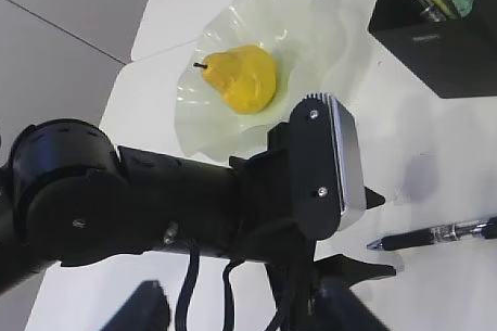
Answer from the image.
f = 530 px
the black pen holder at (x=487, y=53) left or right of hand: right
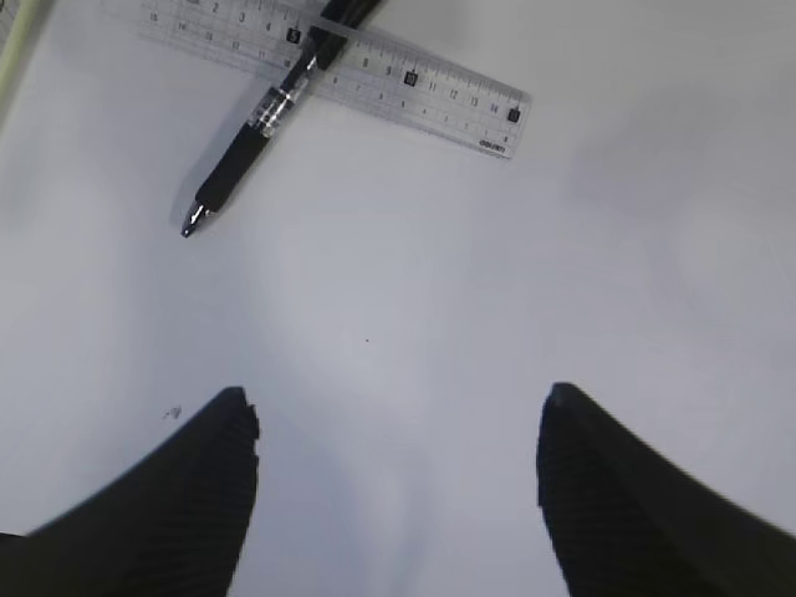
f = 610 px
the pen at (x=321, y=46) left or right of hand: left
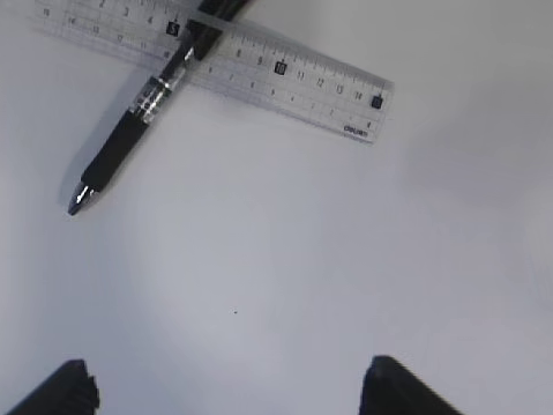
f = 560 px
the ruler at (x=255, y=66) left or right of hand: right
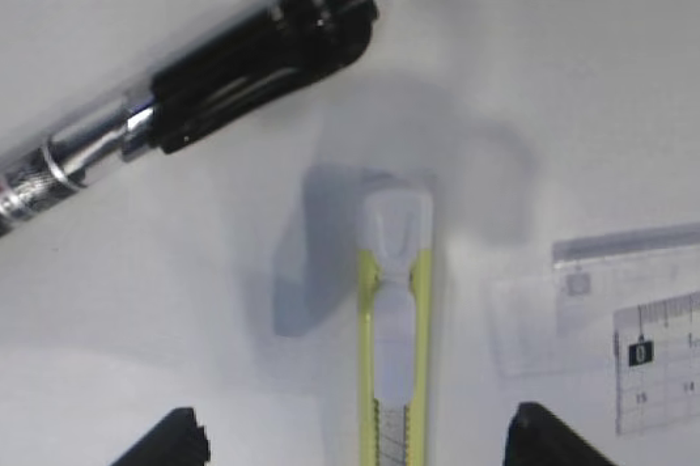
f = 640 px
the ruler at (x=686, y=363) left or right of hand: right
